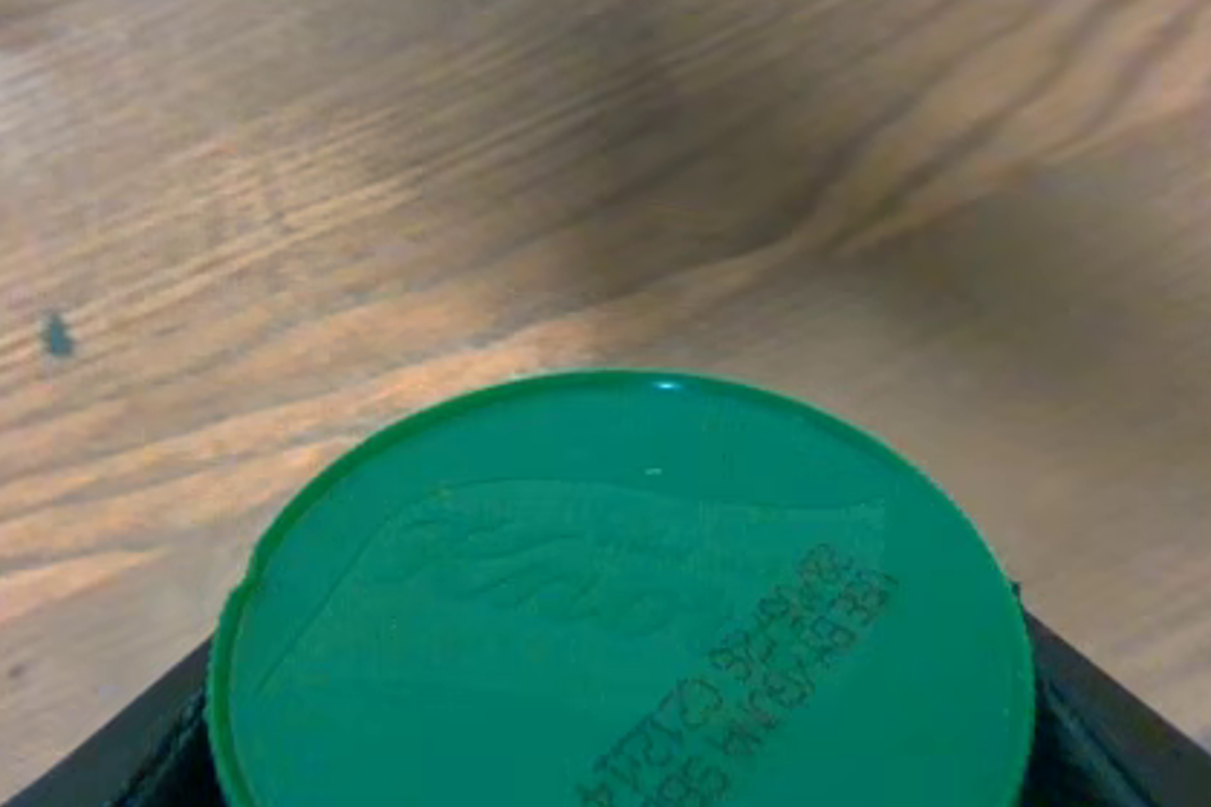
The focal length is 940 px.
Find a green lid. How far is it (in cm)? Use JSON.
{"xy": [622, 634], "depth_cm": 7.1}
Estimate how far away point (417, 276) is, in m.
0.318
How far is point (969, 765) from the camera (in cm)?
6.4
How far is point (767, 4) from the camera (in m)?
0.328
